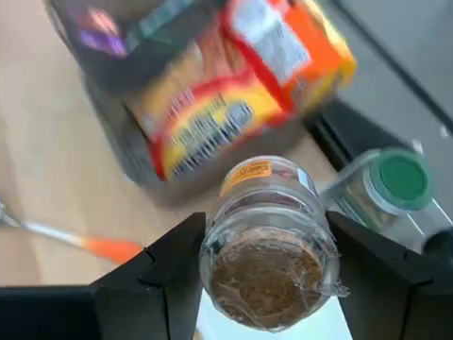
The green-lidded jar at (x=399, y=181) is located 14 cm from the end effector's fingertips.
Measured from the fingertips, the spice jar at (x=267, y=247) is 3 cm away.
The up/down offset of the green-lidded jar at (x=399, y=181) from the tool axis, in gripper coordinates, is 2 cm down.
